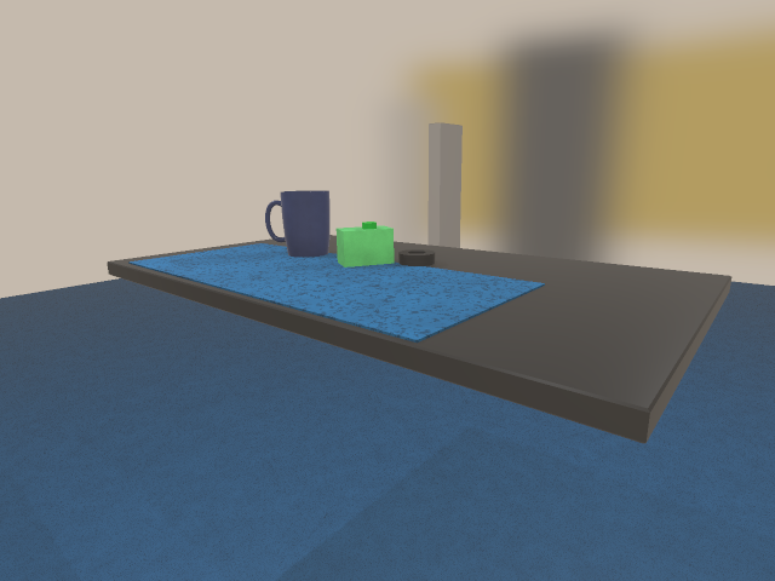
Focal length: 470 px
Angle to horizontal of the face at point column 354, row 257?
90 degrees
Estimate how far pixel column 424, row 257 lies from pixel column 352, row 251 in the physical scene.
123 mm
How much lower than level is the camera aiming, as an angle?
14 degrees
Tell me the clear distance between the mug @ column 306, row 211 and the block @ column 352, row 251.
74 mm
